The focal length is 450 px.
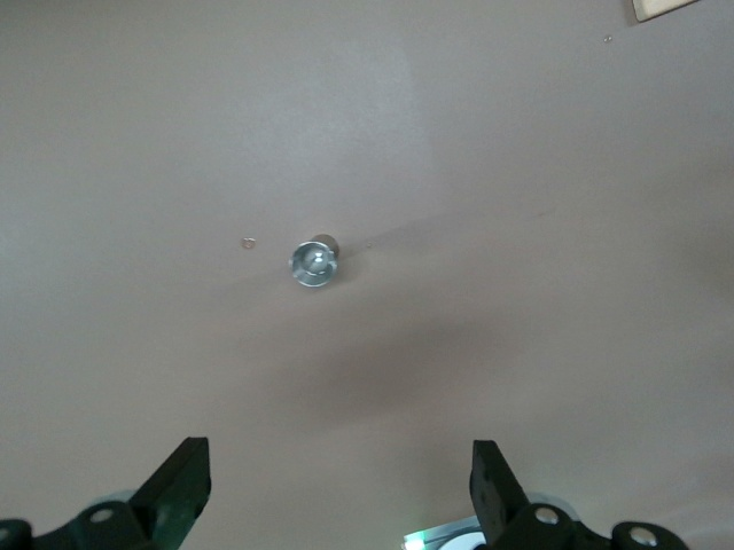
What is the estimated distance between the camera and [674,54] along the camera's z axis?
542 mm

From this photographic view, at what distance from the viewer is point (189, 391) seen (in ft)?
2.011

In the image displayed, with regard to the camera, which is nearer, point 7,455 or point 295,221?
point 295,221

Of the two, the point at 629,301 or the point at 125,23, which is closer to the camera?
the point at 125,23

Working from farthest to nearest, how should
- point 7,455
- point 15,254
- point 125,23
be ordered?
1. point 7,455
2. point 15,254
3. point 125,23

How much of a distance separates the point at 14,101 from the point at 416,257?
528 millimetres

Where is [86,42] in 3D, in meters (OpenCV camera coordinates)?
(-0.338, -0.281, 0.523)

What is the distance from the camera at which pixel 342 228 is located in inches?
22.62

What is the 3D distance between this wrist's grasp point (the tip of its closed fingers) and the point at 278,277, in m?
0.440

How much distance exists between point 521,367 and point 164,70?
0.599m

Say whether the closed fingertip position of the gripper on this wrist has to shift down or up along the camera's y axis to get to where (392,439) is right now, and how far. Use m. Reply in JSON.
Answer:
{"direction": "down", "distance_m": 0.167}

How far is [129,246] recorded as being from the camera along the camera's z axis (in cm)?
57.2

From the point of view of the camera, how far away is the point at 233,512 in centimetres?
65.2

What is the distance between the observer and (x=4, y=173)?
0.549 meters

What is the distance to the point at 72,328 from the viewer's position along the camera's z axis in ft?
1.936

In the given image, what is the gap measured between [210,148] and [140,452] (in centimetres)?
43.7

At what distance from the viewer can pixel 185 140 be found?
1.796ft

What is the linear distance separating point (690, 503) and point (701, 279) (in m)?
0.349

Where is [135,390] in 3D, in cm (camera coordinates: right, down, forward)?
(-32.6, 15.3, 61.0)

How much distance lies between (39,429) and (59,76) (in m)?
0.472

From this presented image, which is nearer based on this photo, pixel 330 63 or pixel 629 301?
pixel 330 63

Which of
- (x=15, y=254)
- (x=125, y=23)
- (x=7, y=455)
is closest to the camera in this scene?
(x=125, y=23)

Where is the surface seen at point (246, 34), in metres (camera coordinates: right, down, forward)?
(-0.150, -0.293, 0.526)

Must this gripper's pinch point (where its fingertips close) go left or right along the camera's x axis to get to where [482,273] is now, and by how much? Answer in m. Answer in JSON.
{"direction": "right", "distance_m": 0.158}

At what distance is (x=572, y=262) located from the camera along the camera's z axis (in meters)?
0.591

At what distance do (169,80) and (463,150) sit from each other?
371 mm

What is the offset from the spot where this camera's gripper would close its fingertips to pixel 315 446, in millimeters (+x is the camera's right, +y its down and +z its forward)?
(-69, 177, 470)
